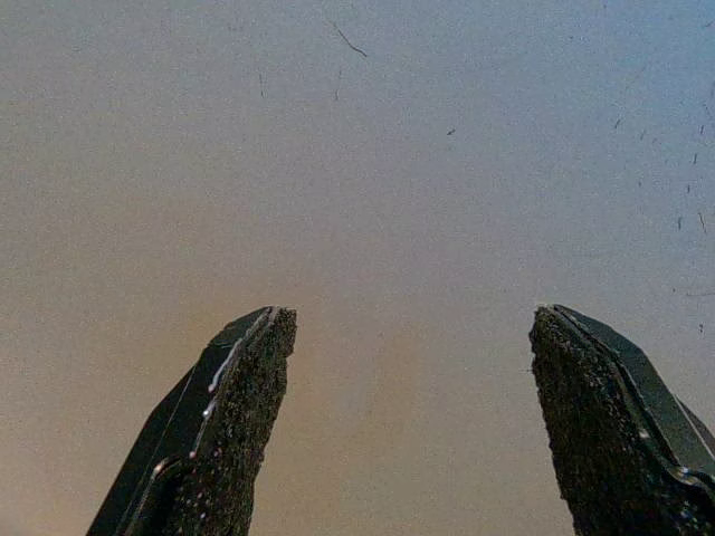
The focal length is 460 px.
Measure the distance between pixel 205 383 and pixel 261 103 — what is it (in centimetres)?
15.3

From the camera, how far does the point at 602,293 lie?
0.755 ft

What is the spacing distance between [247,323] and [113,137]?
0.169m

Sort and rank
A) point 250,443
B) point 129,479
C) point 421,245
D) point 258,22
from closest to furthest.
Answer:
point 129,479
point 250,443
point 258,22
point 421,245

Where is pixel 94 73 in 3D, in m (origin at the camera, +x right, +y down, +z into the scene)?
(-0.120, -0.087, 0.201)

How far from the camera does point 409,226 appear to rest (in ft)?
0.736

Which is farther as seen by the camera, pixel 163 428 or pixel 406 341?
pixel 406 341

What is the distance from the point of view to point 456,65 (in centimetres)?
18.1

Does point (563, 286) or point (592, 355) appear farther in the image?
point (563, 286)

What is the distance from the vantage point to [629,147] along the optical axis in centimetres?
19.0

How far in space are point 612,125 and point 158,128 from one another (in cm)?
20.2

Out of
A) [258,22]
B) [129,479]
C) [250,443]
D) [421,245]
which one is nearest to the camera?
[129,479]

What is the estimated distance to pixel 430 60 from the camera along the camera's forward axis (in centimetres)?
18.1

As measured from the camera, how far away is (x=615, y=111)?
18.3 cm

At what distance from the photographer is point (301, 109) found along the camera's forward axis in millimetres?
200

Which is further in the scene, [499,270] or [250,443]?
[499,270]

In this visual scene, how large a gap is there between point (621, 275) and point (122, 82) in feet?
0.830

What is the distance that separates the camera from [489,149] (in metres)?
0.198

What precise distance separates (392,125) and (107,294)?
0.669ft

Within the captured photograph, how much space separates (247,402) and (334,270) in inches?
6.24

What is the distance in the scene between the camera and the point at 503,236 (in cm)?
22.0

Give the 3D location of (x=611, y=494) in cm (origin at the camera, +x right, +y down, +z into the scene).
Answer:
(4.2, 3.8, 7.5)

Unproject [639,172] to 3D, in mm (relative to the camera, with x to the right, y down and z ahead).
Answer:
(120, -41, 195)
